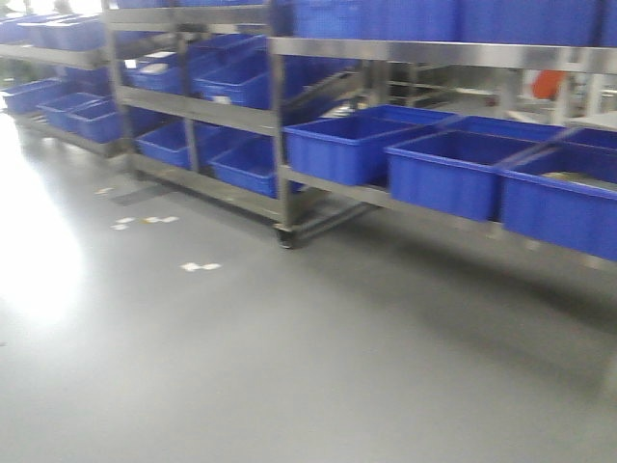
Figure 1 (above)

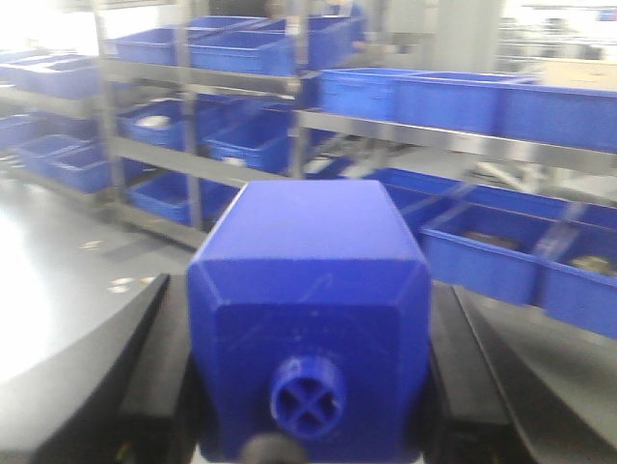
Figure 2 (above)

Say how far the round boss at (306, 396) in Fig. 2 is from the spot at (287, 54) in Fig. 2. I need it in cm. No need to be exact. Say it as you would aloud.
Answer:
One hundred ninety-one centimetres
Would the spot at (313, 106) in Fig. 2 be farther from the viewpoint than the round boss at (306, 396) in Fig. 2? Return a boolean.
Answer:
True
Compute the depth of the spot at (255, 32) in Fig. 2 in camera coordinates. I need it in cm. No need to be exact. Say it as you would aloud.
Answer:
Two hundred twelve centimetres
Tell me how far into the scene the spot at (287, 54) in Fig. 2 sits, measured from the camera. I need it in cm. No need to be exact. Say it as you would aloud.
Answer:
One hundred eighty-eight centimetres
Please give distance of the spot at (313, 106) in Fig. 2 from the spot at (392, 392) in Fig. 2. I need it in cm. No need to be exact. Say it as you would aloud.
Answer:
One hundred eighty-one centimetres
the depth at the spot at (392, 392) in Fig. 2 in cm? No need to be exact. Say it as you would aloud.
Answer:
Eight centimetres
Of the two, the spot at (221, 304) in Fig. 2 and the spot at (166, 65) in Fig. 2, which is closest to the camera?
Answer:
The spot at (221, 304) in Fig. 2
